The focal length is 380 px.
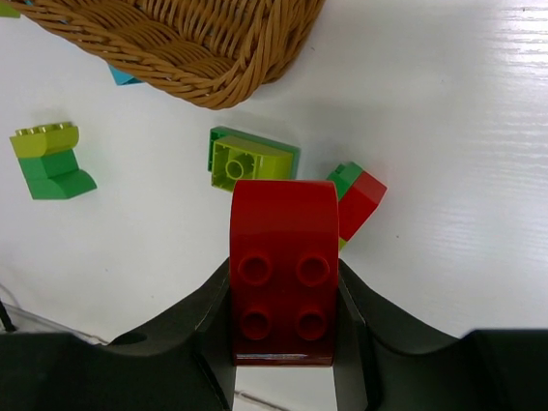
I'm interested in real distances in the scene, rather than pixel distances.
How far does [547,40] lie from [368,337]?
186 millimetres

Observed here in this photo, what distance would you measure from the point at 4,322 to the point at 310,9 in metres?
0.520

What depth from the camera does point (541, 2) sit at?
172mm

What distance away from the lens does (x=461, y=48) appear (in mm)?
193

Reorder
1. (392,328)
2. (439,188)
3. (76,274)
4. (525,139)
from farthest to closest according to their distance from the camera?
1. (76,274)
2. (439,188)
3. (525,139)
4. (392,328)

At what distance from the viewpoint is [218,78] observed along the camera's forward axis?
19.3 cm

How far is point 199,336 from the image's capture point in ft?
0.246

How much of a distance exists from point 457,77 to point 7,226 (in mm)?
483

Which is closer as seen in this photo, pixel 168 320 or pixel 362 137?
pixel 168 320

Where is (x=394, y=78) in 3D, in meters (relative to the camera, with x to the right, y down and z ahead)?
(0.068, -0.072, 0.212)

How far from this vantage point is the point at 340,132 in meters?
0.237

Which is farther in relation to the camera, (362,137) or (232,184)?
(232,184)

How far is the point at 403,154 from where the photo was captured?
0.737 ft

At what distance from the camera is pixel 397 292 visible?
25.9 centimetres

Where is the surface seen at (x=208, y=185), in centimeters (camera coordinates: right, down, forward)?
(-5.1, -1.6, 29.7)

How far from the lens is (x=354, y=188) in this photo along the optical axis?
214 millimetres

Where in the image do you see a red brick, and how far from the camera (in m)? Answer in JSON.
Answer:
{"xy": [284, 272], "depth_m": 0.108}

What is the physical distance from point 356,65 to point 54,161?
26.7 centimetres
